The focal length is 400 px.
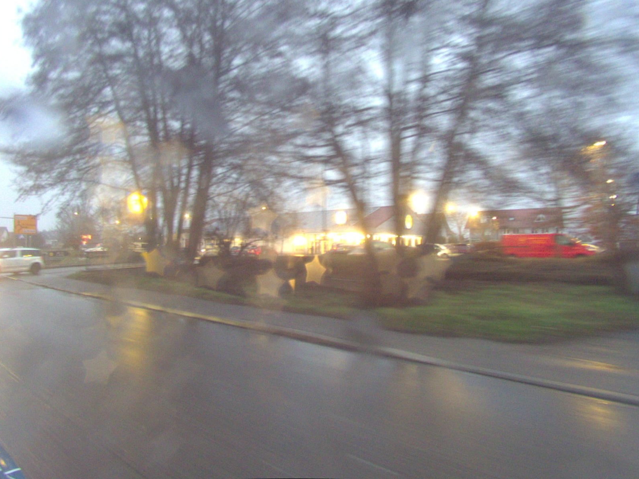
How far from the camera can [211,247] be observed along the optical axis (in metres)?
26.5

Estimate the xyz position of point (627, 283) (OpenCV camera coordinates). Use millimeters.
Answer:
(6966, 965, 9475)

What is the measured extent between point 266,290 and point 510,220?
971 cm

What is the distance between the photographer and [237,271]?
72.2 ft

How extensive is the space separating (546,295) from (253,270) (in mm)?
14533

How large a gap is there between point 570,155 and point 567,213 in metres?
13.1

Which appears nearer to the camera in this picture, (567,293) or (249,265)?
(567,293)

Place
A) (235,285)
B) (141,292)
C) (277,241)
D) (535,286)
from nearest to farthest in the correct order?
(535,286)
(141,292)
(235,285)
(277,241)

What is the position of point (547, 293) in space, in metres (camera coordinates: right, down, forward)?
(5.50, 1.26, 9.99)

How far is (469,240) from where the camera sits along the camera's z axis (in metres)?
15.7

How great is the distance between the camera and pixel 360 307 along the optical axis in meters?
12.6

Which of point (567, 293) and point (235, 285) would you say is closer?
point (567, 293)

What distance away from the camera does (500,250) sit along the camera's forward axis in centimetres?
1868

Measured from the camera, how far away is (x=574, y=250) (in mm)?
23626

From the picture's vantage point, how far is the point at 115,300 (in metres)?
11.6

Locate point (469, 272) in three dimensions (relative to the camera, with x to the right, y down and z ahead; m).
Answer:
(4.75, 1.03, 12.96)

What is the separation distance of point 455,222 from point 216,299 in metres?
6.61

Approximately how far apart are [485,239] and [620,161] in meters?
9.86

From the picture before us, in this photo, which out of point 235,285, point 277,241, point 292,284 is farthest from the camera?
point 277,241

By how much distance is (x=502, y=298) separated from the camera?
395 inches

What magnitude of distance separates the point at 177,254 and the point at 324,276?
7.11 m

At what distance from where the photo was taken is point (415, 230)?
37.1 ft

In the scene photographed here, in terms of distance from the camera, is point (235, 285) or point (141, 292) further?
point (235, 285)
